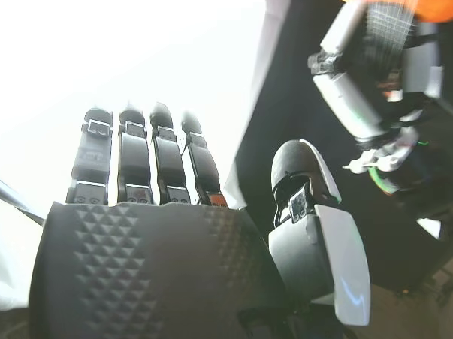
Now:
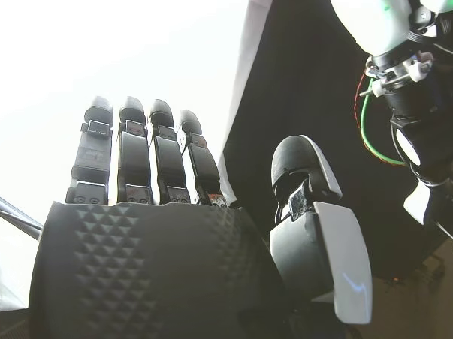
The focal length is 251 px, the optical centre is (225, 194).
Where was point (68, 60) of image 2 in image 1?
[92, 67]
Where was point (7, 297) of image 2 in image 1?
[21, 293]
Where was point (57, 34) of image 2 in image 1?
[83, 43]
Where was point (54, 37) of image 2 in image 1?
[80, 46]
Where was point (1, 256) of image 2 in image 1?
[18, 254]
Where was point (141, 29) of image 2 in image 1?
[162, 39]
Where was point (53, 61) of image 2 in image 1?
[79, 68]
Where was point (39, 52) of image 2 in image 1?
[66, 59]
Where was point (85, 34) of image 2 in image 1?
[109, 43]
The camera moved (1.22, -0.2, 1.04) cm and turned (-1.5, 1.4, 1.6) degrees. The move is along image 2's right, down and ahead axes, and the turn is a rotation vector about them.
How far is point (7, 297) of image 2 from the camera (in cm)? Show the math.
Same point in image 1: (21, 293)
Lens distortion: too large to triangulate
Estimated depth: about 46.9 cm
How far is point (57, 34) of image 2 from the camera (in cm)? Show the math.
Same point in image 1: (83, 43)
Lens distortion: too large to triangulate
Estimated depth: about 35.3 cm
